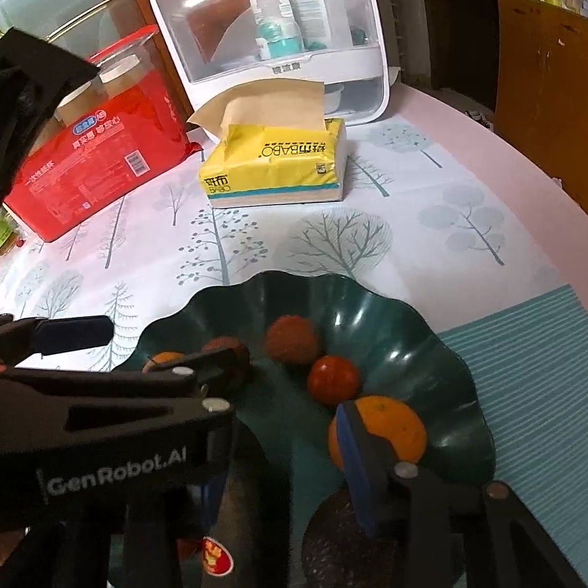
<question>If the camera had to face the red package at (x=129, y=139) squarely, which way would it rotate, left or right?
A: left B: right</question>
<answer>A</answer>
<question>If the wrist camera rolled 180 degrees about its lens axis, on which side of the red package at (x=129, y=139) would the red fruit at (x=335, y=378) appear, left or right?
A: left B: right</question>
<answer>A</answer>
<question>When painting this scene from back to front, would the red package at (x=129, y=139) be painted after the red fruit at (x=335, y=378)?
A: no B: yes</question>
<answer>A</answer>
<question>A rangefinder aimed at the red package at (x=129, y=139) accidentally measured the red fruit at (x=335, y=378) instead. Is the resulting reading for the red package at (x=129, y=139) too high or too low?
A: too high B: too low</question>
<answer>B</answer>
